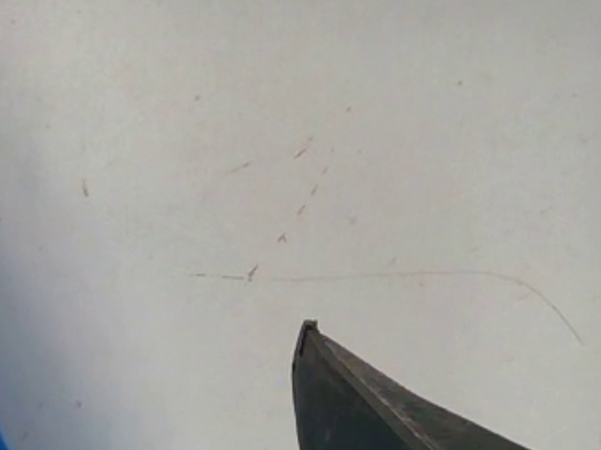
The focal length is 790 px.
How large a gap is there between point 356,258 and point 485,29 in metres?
0.12

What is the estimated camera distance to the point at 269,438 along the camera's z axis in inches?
13.58

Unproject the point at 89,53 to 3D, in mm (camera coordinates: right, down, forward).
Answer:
(-103, -84, 375)

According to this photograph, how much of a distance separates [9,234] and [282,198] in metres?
0.13

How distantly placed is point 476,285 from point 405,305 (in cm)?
3.1

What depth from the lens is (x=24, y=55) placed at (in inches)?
14.70

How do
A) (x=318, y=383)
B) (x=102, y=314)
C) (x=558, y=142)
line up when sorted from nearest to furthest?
(x=318, y=383) → (x=102, y=314) → (x=558, y=142)

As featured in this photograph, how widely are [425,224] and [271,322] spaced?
8.0 cm

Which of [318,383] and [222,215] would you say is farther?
[222,215]

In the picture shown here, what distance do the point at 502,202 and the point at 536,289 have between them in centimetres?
4.0

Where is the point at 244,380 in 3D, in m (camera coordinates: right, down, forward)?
(-0.026, 0.069, 0.349)

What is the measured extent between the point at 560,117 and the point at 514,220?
50 mm

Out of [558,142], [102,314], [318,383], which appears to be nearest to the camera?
[318,383]

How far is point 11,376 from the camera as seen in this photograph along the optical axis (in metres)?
0.34

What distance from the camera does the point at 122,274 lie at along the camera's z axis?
1.166 feet

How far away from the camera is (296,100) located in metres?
0.37

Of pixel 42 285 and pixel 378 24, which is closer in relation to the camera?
pixel 42 285

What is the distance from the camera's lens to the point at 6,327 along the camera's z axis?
0.35 metres

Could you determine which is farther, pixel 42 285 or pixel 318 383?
pixel 42 285

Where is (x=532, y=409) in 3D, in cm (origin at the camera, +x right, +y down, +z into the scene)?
(9.4, 7.8, 35.3)

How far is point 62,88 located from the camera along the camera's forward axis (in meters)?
0.37

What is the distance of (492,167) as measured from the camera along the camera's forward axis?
14.64 inches

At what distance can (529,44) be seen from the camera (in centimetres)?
38.3
